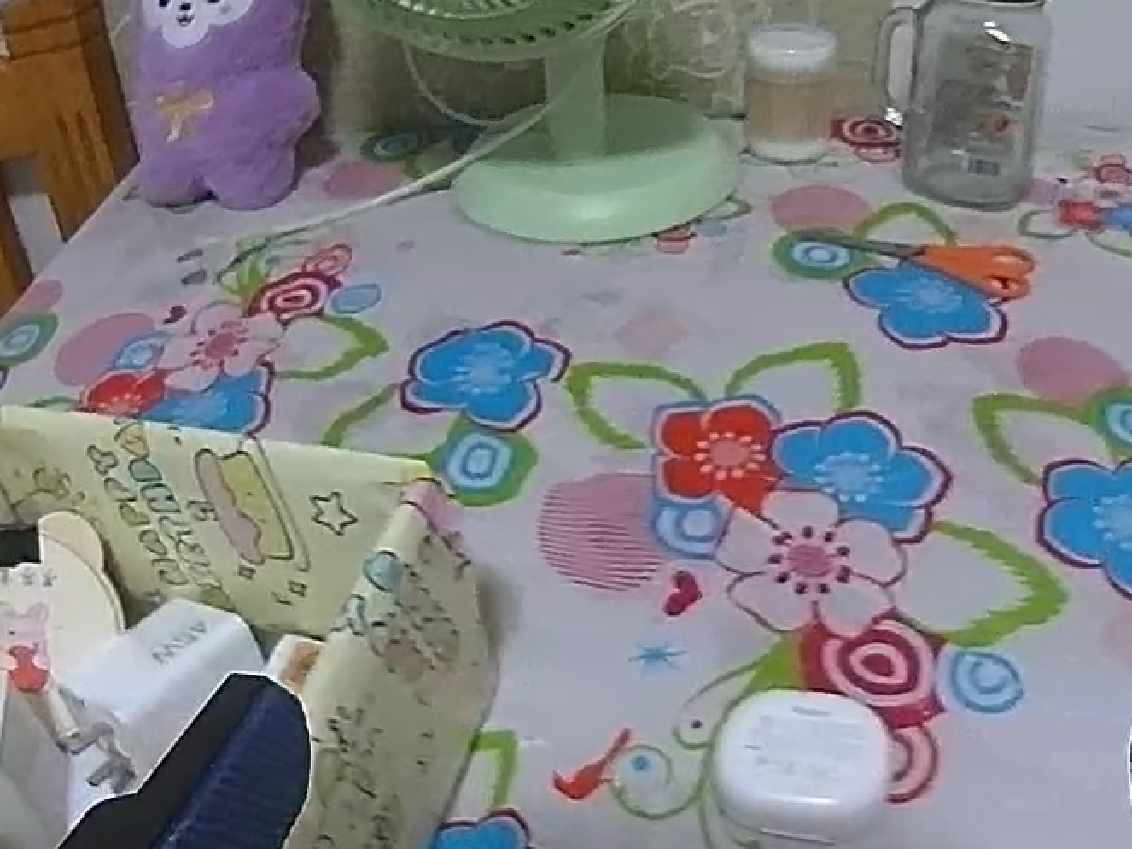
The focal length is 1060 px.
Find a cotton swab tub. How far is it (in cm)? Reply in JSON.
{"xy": [791, 89], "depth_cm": 62.2}
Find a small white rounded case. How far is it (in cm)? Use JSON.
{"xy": [796, 764], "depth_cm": 28.9}
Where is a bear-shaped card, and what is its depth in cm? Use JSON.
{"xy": [19, 593], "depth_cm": 29.0}
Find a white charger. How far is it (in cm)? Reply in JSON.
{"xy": [164, 653], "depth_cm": 28.6}
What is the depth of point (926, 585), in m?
0.368
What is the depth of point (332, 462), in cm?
27.9
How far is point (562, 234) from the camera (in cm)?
56.9
